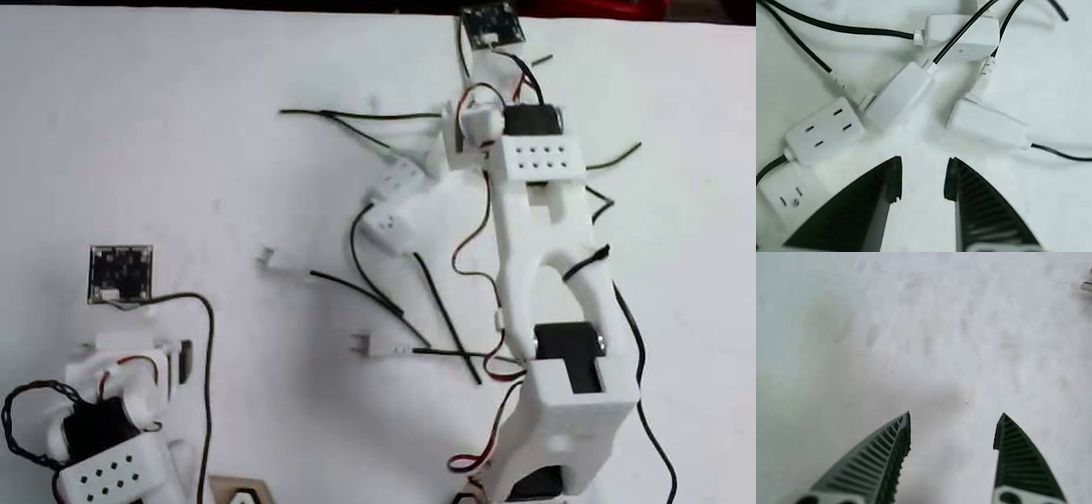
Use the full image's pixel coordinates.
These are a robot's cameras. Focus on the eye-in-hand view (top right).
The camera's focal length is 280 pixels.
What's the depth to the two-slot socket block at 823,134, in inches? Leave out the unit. 8
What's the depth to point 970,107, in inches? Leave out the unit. 7
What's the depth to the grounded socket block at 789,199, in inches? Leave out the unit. 7
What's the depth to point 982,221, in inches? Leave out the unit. 4
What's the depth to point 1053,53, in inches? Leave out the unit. 9
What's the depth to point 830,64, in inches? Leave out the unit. 8
